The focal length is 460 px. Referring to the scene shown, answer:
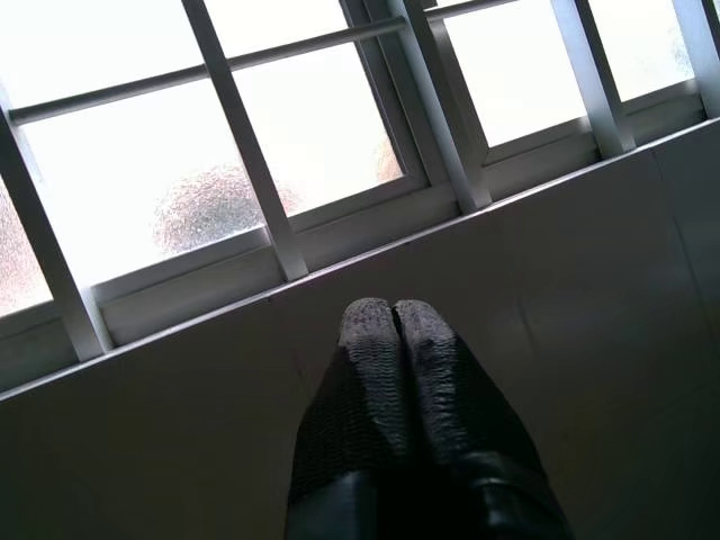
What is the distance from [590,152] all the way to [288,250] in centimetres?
35.9

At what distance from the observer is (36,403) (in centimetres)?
28.7

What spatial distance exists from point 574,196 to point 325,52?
0.897 ft

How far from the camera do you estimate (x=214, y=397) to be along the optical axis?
315 mm

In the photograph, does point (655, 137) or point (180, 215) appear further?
point (655, 137)

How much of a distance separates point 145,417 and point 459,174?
335mm

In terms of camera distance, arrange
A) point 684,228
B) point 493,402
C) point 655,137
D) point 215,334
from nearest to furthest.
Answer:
point 493,402 < point 215,334 < point 684,228 < point 655,137

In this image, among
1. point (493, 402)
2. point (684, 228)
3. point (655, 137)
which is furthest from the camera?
point (655, 137)

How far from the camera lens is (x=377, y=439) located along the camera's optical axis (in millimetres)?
59

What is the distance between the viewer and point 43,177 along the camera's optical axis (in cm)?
37.1

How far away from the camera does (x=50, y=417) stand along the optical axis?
28.9 centimetres

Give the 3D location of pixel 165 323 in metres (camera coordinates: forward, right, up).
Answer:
(0.386, -0.167, -0.046)

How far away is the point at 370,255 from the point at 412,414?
286 millimetres

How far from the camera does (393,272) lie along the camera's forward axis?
1.156 ft

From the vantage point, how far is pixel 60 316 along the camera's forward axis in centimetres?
36.3

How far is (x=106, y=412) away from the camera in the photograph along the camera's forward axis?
297mm

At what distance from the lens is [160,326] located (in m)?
0.39

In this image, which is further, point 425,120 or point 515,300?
point 425,120

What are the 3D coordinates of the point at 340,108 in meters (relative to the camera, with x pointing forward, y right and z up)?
(0.452, -0.023, 0.160)

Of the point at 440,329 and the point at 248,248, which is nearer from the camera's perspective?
the point at 440,329

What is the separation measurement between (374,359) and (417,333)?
0.01 m

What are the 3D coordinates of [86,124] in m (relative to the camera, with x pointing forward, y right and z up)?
(0.387, -0.236, 0.124)

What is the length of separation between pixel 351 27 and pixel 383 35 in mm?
34
